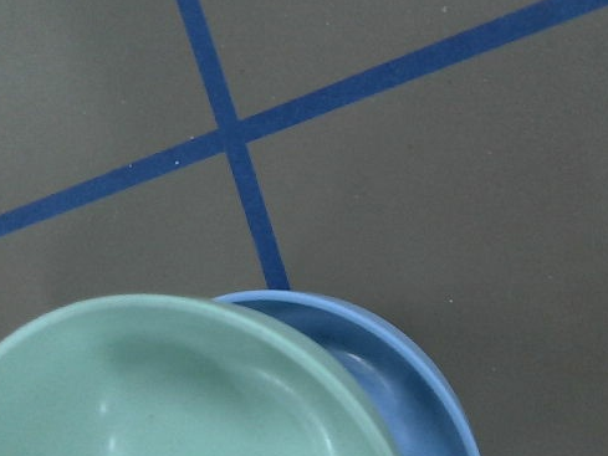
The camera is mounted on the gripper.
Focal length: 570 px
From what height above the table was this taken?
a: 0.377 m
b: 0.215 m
b
